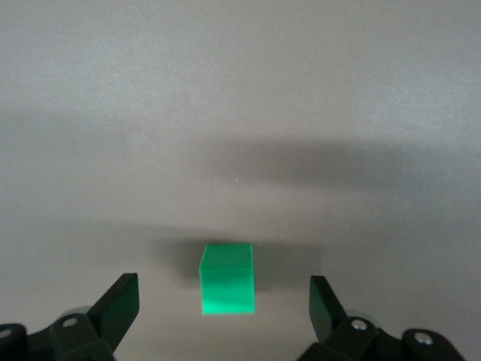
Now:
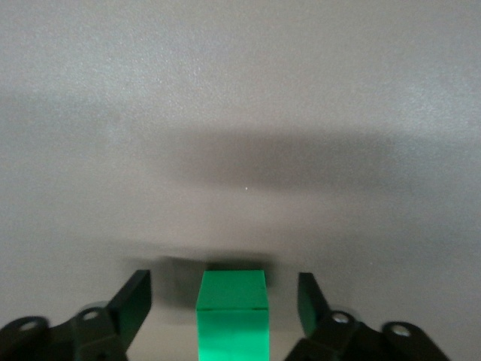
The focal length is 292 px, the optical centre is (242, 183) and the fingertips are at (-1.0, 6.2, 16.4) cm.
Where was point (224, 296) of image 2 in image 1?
[221, 261]
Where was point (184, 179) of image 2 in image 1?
[190, 174]
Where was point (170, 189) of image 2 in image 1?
[179, 182]
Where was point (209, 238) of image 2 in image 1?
[209, 220]
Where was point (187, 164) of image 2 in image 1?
[192, 163]
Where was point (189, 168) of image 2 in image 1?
[194, 165]
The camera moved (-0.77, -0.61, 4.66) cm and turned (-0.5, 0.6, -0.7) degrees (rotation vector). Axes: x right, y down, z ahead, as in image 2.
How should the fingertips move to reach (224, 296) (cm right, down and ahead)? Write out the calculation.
Same point in image 1: (221, 261)
Lens distortion: small
With the camera's turn undone = (221, 261) rotated by (0.5, -0.6, 0.7) degrees = (217, 258)
Parallax in y = 258 - 296 = -38 px
Pixels from centre = 258 - 183 = 75 px
Depth = (focal length · move down - pixels from centre · move ahead) / parallax = (292 · (-0.61) - 75 · 4.66) / (-38) = (-178.12 - 349.5) / (-38) = -527.62 / (-38) = 13.9 cm
Right of the camera = (x - centre x) · depth / focal length = (224 - 242) · 13.9 / 292 = -0.9 cm
Down from the camera = (y - centre y) · depth / focal length = (296 - 183) · 13.9 / 292 = 5.4 cm
Offset = (right, down, depth) - fingertips = (-0.9, 5.4, 13.9) - (-1.0, 6.2, 16.4) = (0.1, -0.8, -2.5) cm
Would closing now pinch that exact spot? maybe
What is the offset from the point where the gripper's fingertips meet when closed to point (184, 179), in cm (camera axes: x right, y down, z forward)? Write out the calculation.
Same point in image 1: (190, 174)
Lens distortion: small
With the camera's turn undone = (190, 174) rotated by (0.5, -0.6, 0.7) degrees = (187, 171)
Parallax in y = 171 - 179 = -8 px, too small to triangulate
Depth by eye ≈ 14.9 cm
Right of the camera = (x - centre x) · depth / focal length = (184 - 242) · 14.9 / 292 = -3.0 cm
Down from the camera = (y - centre y) · depth / focal length = (179 - 183) · 14.9 / 292 = -0.2 cm
Offset = (right, down, depth) - fingertips = (-3.0, -0.2, 14.9) - (-1.0, 6.2, 16.4) = (-2.0, -6.4, -1.5) cm
Would closing now pinch that exact spot? no
